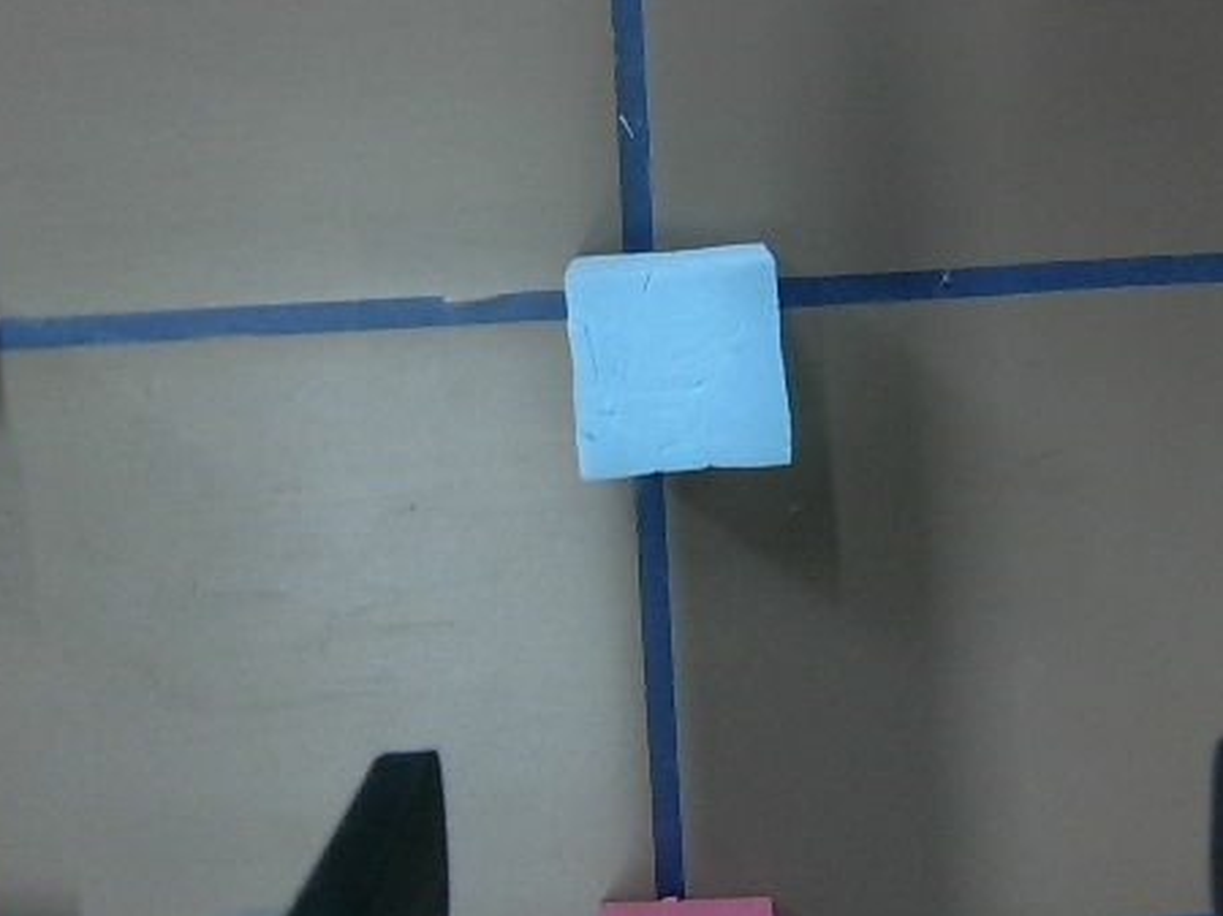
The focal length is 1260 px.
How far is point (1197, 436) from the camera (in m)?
0.43
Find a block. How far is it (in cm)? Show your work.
Location: (675, 330)
Edge pixels: (670, 253), (686, 467)
Span in the image = √((686 − 670)² + (467 − 253)²) = 215 px
Real span ≈ 6.1 cm
Depth = focal length × real span ÷ span in the image = 1260 × 6.1 ÷ 215 = 35.7 cm
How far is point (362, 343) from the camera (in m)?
0.41
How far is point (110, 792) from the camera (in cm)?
42.5
